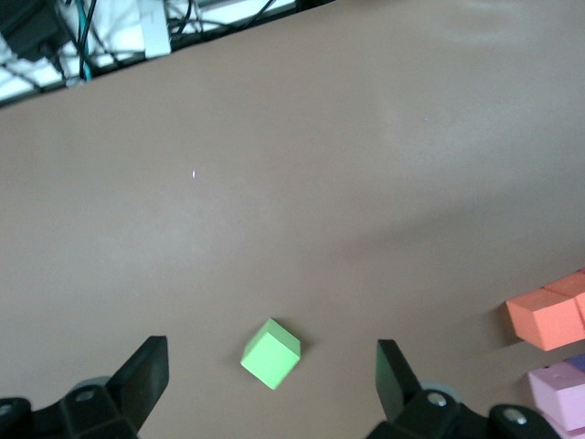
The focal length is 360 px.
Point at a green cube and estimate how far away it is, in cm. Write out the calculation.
Pixel: (272, 351)
Edge pixels: (254, 375), (289, 333)
Size in the image = √((289 − 254)² + (375 − 333)²) = 55 px
True size ≈ 7.7 cm
Distance from the camera = focal length × true size / size in the image = 360 × 7.7 / 55 = 50.4 cm
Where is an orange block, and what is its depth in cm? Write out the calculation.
Pixel: (545, 315)
Edge pixels: (537, 290), (555, 347)
Size in the image = √((555 − 537)² + (347 − 290)²) = 60 px
True size ≈ 8.4 cm
Distance from the camera = focal length × true size / size in the image = 360 × 8.4 / 60 = 50.4 cm
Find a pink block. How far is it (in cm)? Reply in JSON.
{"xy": [558, 384], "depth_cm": 50.2}
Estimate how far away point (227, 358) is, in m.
0.553
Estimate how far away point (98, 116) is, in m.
0.539
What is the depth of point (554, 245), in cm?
54.0
